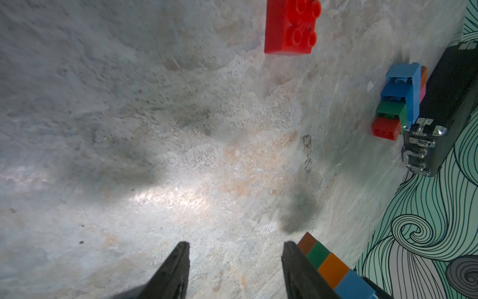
Q1. What's the approach-axis offset to the red square lego brick at (291, 36) from the fingertips, in centimeters?
A1. 6.9

Q2. How much should the hand move in the plane normal to the approach direction to point right at the red square lego brick at (291, 36), in centimeters?
A2. 3.7 right, 10.2 up

